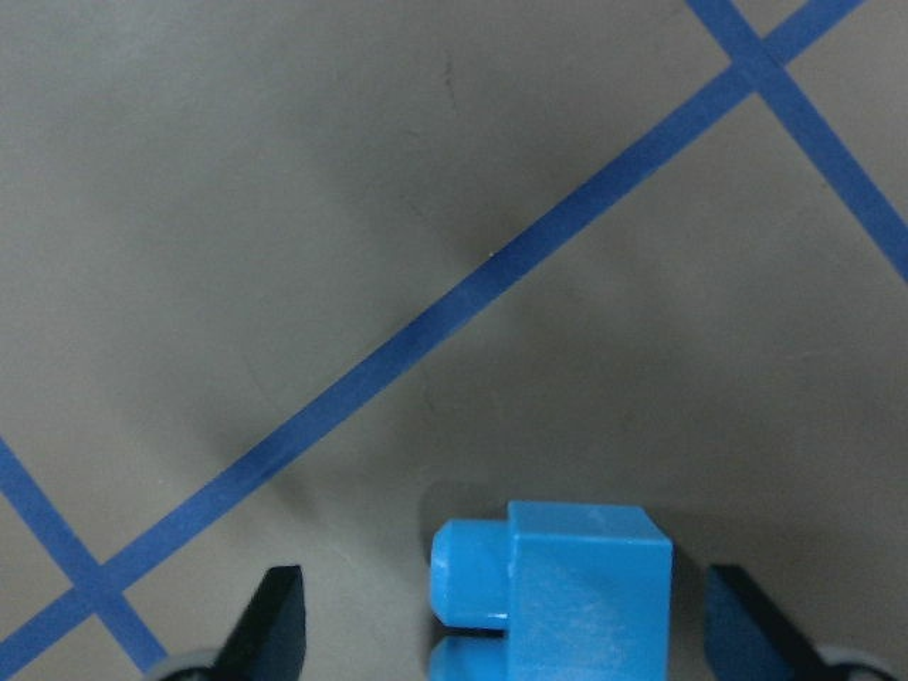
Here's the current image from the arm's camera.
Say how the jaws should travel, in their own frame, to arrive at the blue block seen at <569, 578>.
1.4cm right, then 0.2cm up, then 0.4cm back
